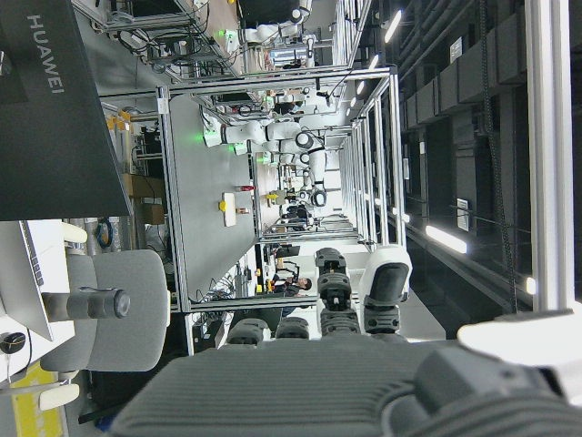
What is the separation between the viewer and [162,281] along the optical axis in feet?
4.771

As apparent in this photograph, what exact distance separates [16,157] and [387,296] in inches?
28.53

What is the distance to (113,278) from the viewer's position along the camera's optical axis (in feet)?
4.731

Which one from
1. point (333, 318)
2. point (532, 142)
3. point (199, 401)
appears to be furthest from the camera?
point (532, 142)

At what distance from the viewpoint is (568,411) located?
8.5cm

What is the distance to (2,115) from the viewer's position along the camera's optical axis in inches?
26.36

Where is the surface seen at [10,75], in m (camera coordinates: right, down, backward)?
(-0.431, -0.224, -0.641)

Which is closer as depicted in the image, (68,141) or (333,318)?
(333,318)

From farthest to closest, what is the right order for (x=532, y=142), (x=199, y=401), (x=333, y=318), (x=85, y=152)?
(x=85, y=152) > (x=532, y=142) > (x=333, y=318) > (x=199, y=401)

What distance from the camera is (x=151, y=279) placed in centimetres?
144.9

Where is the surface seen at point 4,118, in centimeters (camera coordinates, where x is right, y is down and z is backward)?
(-46.2, -16.5, -67.3)

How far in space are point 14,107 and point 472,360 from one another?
30.53 inches

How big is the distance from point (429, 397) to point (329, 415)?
0.076 feet

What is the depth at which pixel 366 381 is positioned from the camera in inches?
4.30

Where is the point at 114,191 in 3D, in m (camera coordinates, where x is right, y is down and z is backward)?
(-0.315, -0.053, -0.745)

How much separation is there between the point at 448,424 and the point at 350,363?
40 millimetres

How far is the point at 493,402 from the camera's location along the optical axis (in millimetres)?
81

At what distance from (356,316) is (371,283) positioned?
2.7 centimetres

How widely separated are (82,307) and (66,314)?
4.0 centimetres

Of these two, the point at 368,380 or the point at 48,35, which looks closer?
the point at 368,380

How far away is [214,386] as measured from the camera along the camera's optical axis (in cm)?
11.1

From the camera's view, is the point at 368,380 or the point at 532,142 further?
the point at 532,142

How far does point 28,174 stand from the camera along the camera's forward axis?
2.367 ft
